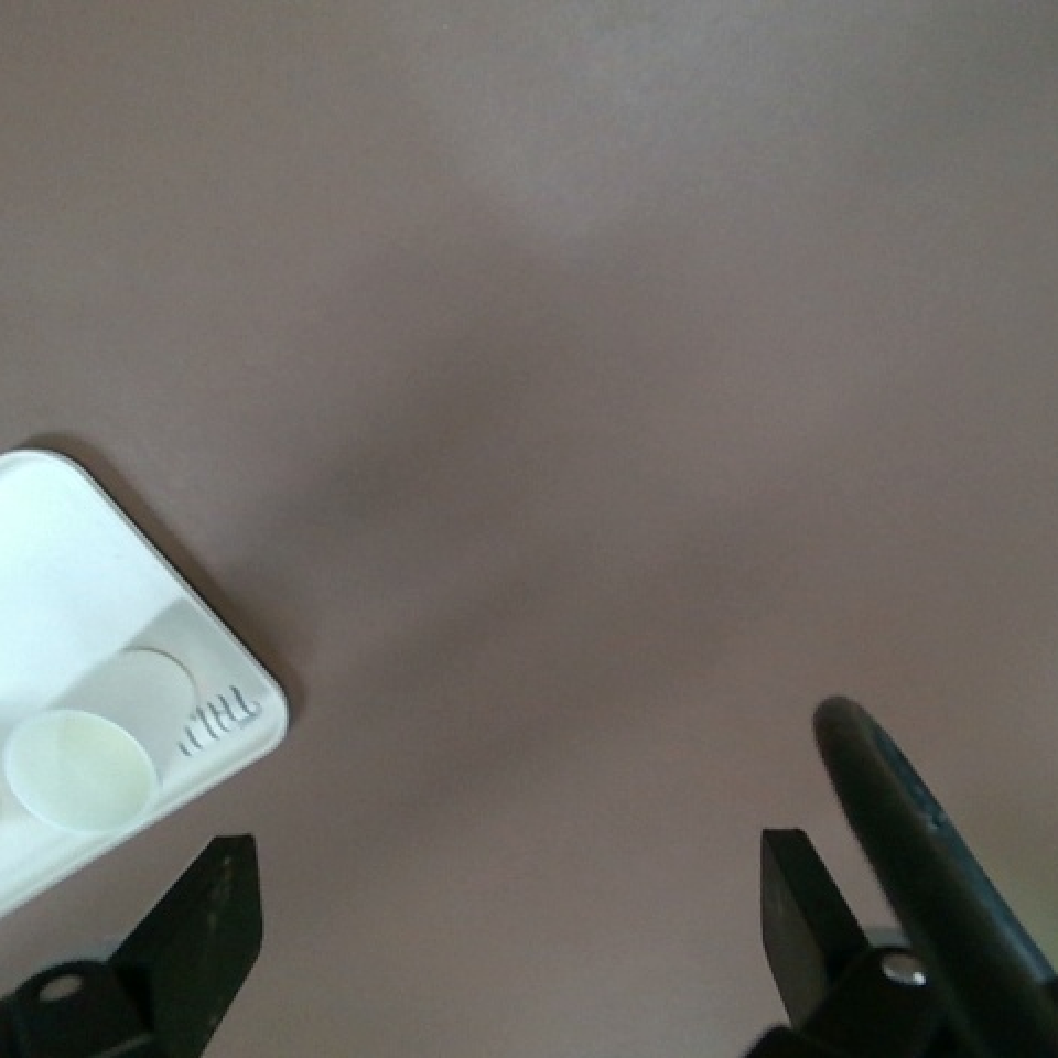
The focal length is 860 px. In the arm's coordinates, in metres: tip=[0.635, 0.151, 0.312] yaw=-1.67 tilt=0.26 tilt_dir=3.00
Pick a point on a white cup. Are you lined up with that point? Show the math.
White cup: at (82, 761)
Where the gripper would land: (544, 431)
Error right in the picture ≈ -0.243 m
Error up in the picture ≈ -0.157 m
Picture right, in the arm's axes = (cos(yaw), sin(yaw)) = (cos(-1.67), sin(-1.67)) = (-0.099, -0.995)
Picture up, in the arm's axes = (-sin(yaw), cos(yaw)) = (0.995, -0.099)
Move = error right × picture right + error up × picture up = -0.243 × (-0.099, -0.995) + (-0.157) × (0.995, -0.099) = (-0.132, 0.257) m
Goal = tip + move = (0.635, 0.151) + (-0.132, 0.257) = (0.503, 0.408) m
Distance to move = √((-0.132)² + 0.257²) = 0.289 m
Lined up (within 0.02 m)? 0.289 ≥ 0.02, so no
